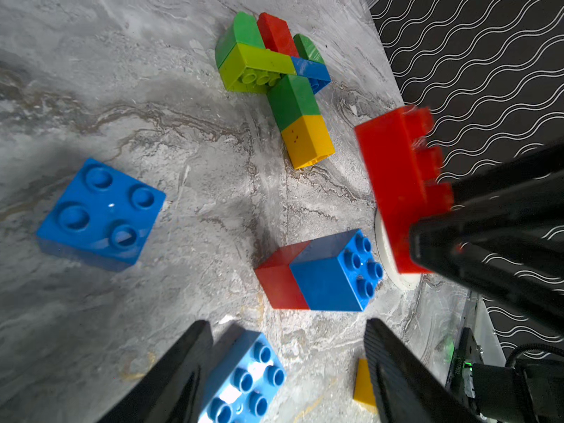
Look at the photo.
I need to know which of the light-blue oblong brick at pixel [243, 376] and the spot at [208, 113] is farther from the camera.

spot at [208, 113]

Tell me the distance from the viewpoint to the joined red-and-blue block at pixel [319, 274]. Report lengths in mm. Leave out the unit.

137

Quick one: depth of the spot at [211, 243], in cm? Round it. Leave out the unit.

16

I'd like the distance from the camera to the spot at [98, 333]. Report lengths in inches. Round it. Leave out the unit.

5

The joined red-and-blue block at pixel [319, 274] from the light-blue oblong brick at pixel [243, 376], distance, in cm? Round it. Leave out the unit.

7

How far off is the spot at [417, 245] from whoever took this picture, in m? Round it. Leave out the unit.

0.09

